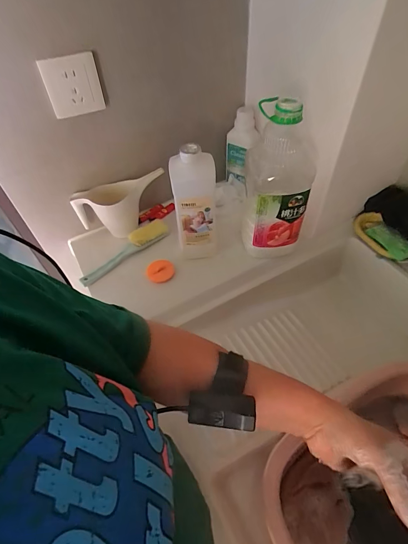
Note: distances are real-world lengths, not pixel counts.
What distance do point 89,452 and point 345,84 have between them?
69.3 cm

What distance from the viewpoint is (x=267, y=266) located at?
0.639 meters

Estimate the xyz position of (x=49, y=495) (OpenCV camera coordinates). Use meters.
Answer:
(-0.085, 0.123, 0.170)

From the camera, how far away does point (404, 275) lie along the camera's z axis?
635 millimetres

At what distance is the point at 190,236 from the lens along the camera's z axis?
0.606m

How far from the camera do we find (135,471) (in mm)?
214

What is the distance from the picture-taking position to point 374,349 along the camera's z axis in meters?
0.710

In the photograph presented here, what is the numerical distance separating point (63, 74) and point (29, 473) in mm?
548

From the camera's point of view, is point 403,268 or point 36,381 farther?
point 403,268

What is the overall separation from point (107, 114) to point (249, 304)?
44.9cm

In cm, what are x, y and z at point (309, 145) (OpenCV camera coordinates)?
(16.6, -20.0, 48.9)

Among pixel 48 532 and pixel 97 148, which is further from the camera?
pixel 97 148

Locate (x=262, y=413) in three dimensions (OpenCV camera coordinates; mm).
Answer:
(66, 161, 353)

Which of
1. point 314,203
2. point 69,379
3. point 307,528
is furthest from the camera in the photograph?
point 314,203

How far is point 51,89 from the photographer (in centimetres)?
51.5

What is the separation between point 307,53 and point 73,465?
608mm

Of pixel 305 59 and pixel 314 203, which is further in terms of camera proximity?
pixel 314 203

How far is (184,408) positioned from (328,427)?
0.519ft

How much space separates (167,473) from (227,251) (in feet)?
1.570

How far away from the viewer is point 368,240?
0.662 metres

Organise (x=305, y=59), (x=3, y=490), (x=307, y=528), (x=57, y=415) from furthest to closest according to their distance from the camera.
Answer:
(x=305, y=59), (x=307, y=528), (x=57, y=415), (x=3, y=490)

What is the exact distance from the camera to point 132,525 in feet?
0.642

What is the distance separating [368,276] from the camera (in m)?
0.694
